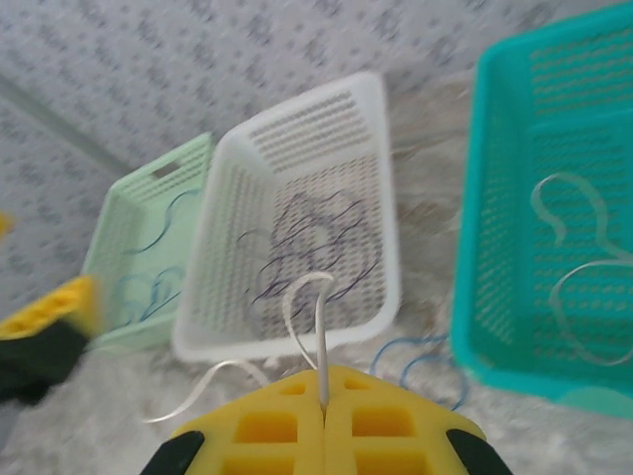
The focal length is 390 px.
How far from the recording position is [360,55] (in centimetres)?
58.1

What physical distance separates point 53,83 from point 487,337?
0.87 m

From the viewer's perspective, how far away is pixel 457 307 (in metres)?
0.29

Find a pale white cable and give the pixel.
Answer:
(321, 337)

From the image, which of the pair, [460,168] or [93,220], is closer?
[460,168]

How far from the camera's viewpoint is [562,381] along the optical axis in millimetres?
241

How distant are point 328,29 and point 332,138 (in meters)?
0.15

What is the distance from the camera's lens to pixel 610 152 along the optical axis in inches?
15.57

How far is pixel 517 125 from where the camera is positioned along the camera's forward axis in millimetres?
438

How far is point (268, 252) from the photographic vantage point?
56.5cm

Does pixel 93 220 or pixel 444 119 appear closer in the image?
pixel 444 119

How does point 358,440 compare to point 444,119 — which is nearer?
point 358,440

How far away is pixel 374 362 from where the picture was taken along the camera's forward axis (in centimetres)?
41.7

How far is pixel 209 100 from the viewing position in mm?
720

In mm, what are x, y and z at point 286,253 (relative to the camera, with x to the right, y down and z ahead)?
(-42, 22, 548)

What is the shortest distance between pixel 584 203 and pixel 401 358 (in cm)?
23.9

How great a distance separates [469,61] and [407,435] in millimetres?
600

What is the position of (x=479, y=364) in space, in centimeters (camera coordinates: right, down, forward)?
(11.2, 8.7, 26.8)
